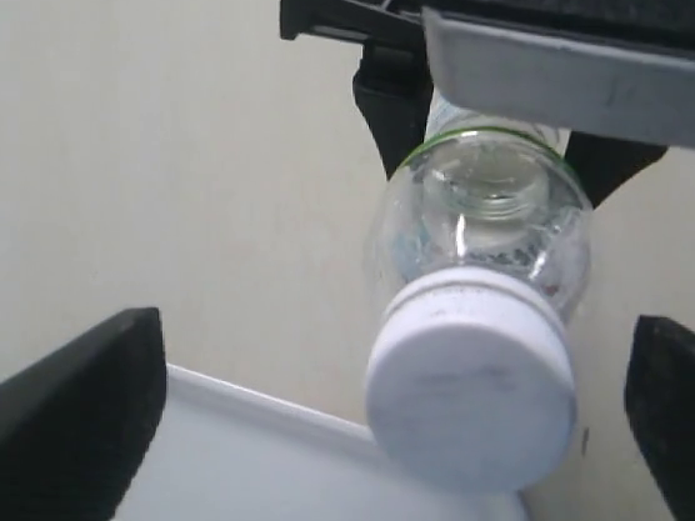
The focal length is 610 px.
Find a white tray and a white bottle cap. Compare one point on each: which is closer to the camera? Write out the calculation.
White tray: at (238, 452), depth ≈ 35.4 cm
White bottle cap: at (470, 384), depth ≈ 9.9 cm
Depths: 9.9 < 35.4
Closer to the camera: white bottle cap
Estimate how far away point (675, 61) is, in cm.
11.0
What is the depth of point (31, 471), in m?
0.08
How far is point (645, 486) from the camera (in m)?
0.30
